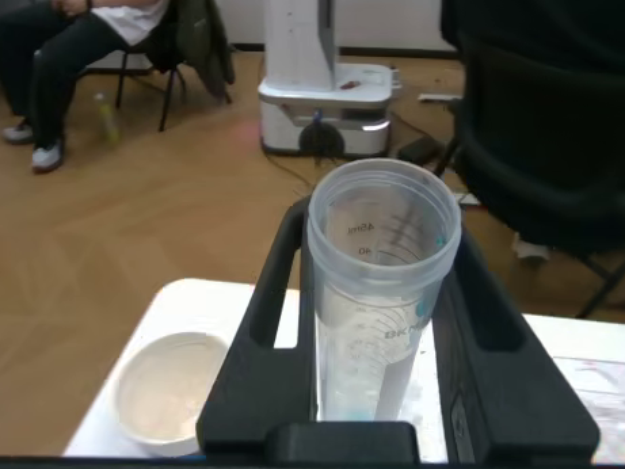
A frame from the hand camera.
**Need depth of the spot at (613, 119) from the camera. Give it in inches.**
Roughly 27.9 in.

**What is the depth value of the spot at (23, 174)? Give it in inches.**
Roughly 76.0 in.

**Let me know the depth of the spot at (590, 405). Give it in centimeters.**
Roughly 33.7 cm.

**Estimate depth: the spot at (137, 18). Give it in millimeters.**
Roughly 1854 mm.

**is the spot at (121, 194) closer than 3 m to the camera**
Yes.

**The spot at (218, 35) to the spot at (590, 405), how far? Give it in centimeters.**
Roughly 225.1 cm.

